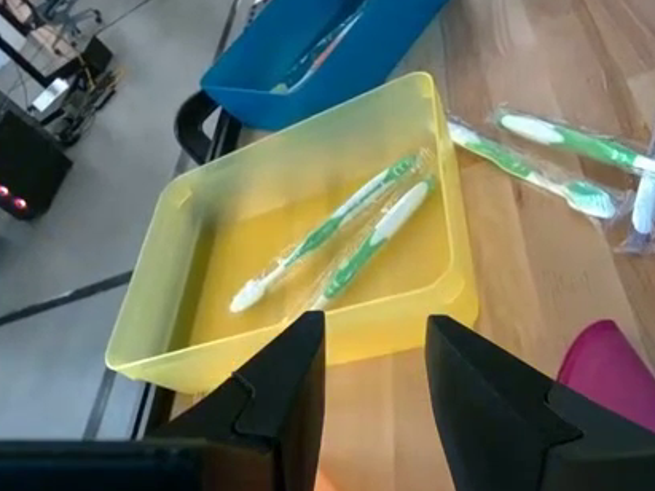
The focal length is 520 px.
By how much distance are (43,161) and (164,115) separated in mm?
817

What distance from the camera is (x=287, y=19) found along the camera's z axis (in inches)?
24.05

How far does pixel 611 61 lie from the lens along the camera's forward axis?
14.40 inches

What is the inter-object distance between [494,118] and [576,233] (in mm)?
127

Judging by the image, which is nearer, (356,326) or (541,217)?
(356,326)

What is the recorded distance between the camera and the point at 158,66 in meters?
3.677

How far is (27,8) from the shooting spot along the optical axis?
452.6 cm

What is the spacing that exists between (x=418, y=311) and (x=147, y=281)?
23.8cm

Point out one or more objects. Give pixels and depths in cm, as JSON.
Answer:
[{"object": "yellow bin", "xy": [182, 282], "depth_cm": 44.6}]

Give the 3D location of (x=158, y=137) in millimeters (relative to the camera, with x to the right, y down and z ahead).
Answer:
(-959, -610, 2947)

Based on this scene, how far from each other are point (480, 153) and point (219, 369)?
0.238 meters

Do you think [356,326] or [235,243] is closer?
[356,326]

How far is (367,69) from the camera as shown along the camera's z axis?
48.2 cm

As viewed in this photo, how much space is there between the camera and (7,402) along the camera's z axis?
214.0 cm

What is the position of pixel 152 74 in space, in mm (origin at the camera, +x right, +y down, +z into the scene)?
(-1231, -1203, 3647)

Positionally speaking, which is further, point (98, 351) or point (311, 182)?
point (98, 351)

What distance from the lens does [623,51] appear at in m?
0.364

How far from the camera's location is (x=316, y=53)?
1.897 ft
